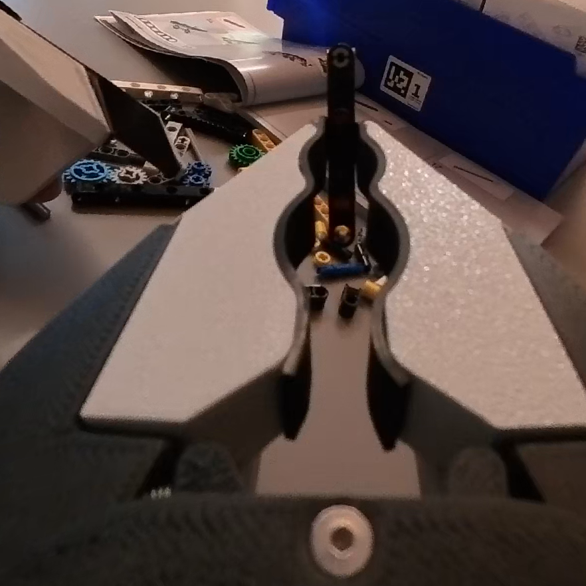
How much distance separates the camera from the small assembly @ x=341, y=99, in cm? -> ~13.5 cm
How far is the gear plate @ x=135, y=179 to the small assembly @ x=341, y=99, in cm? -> ~15.9 cm
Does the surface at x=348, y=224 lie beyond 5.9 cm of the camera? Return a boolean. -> true
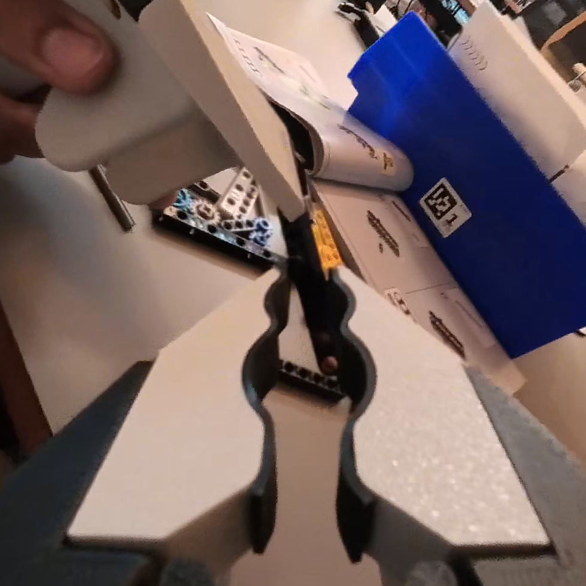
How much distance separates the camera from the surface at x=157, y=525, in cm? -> ~6.5 cm
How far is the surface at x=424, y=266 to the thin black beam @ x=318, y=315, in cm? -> ~25.4 cm
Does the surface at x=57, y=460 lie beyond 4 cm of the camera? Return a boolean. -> true
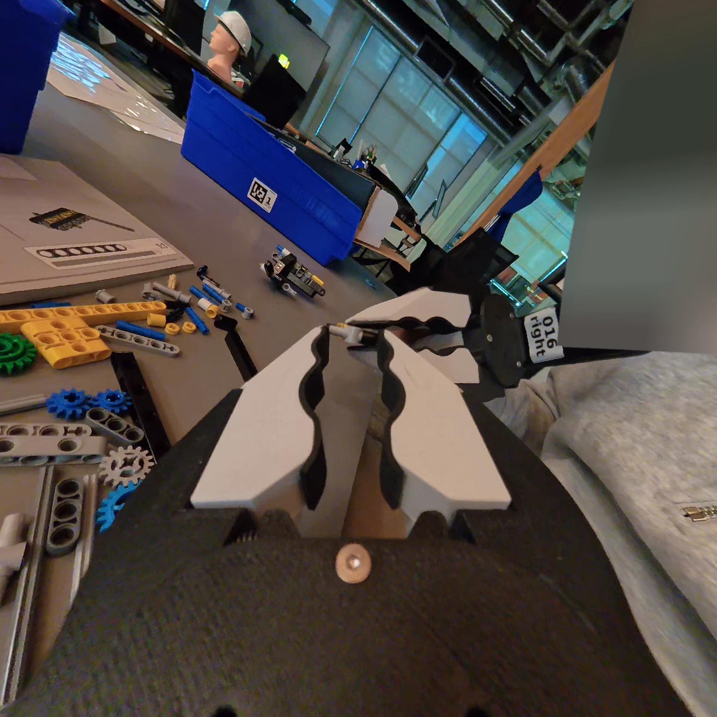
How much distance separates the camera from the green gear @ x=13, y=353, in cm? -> ~12.5 cm
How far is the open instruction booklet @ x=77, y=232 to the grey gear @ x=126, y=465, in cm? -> ~17.3 cm
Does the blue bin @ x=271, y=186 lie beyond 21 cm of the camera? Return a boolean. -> true
